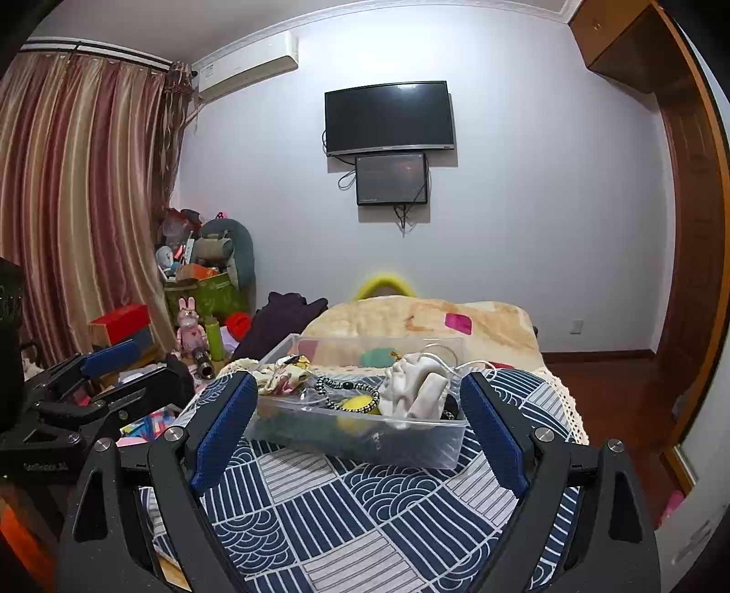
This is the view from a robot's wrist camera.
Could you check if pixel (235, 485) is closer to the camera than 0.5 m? Yes
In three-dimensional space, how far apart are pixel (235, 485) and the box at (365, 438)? ~0.155 m
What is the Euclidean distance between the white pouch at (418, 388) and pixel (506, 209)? ~1.497 m
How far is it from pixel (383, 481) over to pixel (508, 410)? ~0.203 m
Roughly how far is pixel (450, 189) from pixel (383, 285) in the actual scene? ~0.686 m
